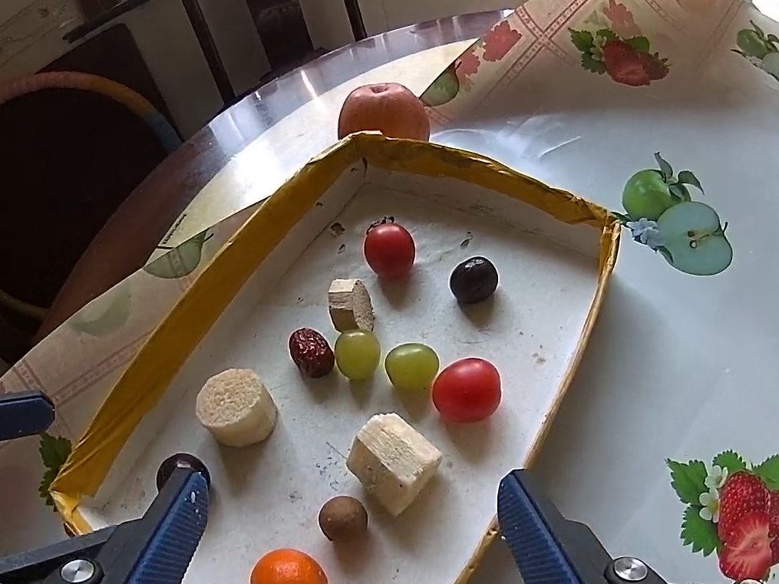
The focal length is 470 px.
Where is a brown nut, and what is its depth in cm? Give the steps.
Pixel: (344, 516)
Edges: (318, 523), (367, 511)
Span in the image = sqrt((367 - 318)**2 + (523 - 511)**2) = 50 px
Actual span ~ 2.2 cm
Depth = focal length * actual span / span in the image = 470 * 2.2 / 50 = 20.7 cm
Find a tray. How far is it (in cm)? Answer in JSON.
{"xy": [552, 245], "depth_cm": 26.7}
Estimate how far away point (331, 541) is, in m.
0.21
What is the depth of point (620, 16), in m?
0.30
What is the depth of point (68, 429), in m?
0.26
